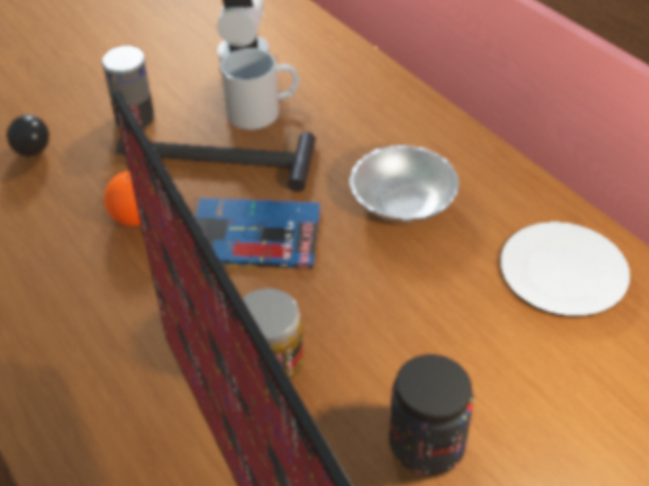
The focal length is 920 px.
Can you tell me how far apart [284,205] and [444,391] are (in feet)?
1.474

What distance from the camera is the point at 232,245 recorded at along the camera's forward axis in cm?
127.6

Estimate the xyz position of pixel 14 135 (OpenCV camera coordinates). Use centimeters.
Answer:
(-47.6, -16.6, 138.3)

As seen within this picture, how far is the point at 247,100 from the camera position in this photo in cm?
142.6

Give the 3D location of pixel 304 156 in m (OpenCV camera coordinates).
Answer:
(-0.031, -0.130, 1.380)

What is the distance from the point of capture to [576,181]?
5.014 ft

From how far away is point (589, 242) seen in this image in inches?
49.95

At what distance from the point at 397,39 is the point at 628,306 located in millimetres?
776

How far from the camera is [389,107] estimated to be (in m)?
1.498

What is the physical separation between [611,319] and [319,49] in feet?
2.349

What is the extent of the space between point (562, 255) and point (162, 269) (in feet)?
1.992

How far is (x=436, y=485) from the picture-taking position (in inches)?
40.71

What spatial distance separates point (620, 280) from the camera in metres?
1.217

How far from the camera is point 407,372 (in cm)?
99.6

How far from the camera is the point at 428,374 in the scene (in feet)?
3.260

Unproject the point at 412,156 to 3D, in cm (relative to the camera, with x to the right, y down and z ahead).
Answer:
(13.1, -12.9, 136.9)
